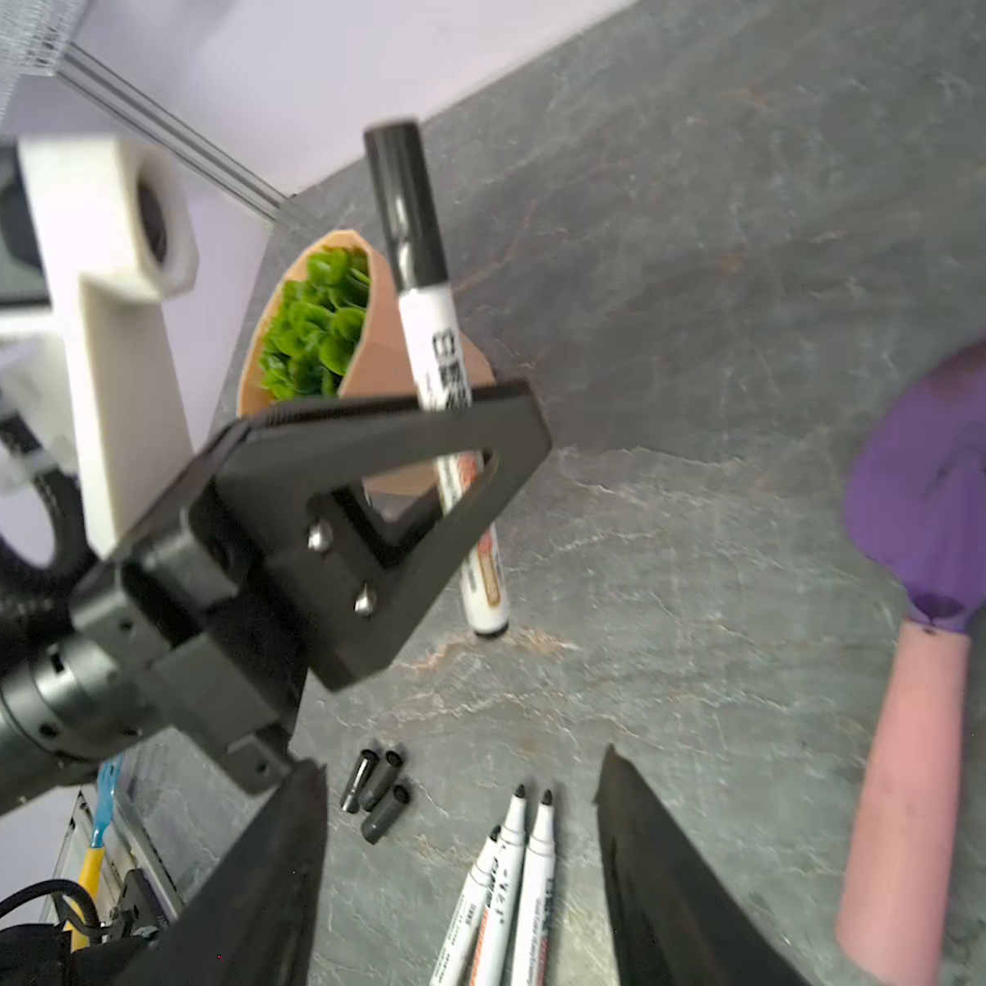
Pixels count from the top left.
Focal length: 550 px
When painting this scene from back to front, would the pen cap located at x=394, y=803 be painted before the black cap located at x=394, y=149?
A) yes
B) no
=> A
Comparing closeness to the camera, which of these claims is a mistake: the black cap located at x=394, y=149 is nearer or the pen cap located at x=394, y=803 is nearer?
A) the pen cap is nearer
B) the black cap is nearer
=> A
